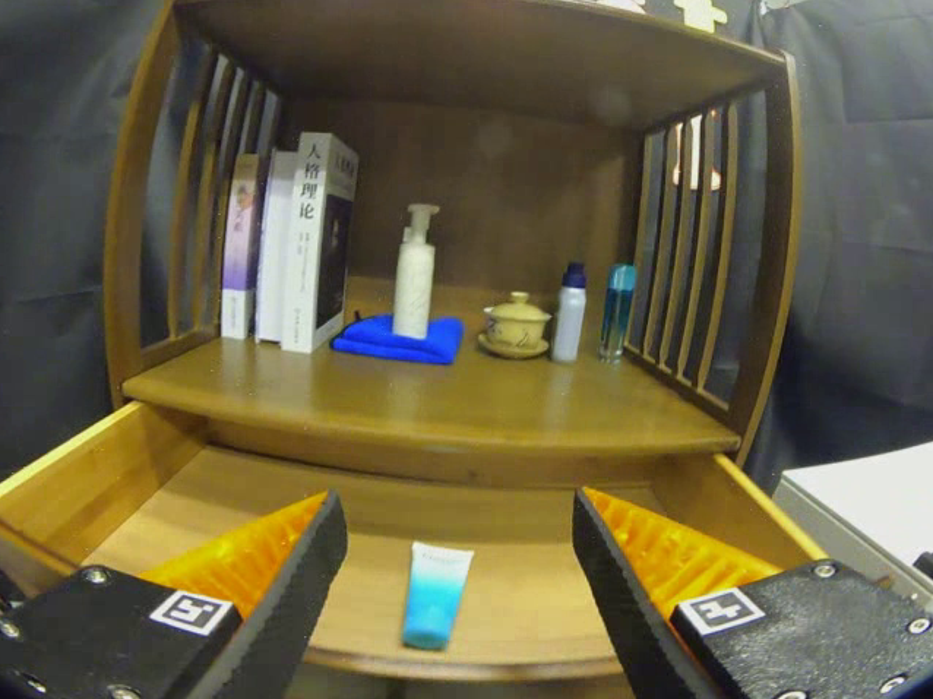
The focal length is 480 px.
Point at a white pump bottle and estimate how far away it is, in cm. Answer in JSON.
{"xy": [416, 253], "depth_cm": 55.2}
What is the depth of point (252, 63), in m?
0.448
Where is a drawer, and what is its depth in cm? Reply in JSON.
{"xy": [129, 495], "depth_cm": 29.4}
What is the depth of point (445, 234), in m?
0.651
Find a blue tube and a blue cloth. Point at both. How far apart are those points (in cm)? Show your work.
Blue tube: pixel (440, 565), depth ≈ 30.5 cm
Blue cloth: pixel (369, 338), depth ≈ 52.4 cm
Difference in the image plane ≈ 19.6 cm
Depth difference = 52.4 − 30.5 = 21.9 cm
Straight-line distance = √(difference in the image plane² + depth difference²) = √(19.6² + 21.9²) = 29.4 cm
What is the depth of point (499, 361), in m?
0.546
